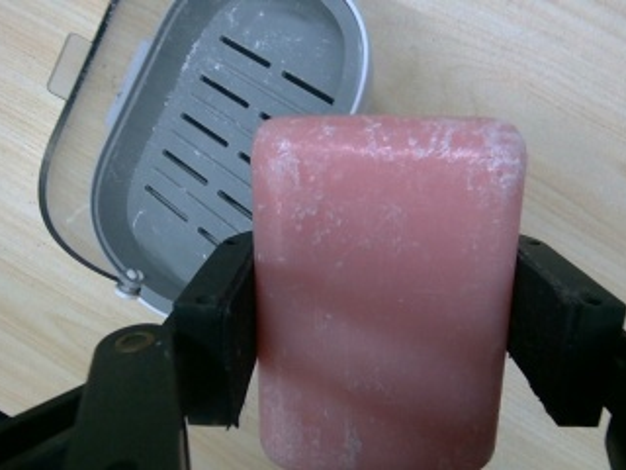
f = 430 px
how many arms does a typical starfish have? five
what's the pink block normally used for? washing hands or body
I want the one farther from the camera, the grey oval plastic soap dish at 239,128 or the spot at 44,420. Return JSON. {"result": "grey oval plastic soap dish at 239,128"}
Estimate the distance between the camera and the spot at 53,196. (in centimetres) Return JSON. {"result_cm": 15.0}
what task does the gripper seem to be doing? It seems to be moving a bar of soap into or out of the soap dish.
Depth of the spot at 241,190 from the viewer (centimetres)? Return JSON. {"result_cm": 16.1}
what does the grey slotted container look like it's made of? It looks like plastic.
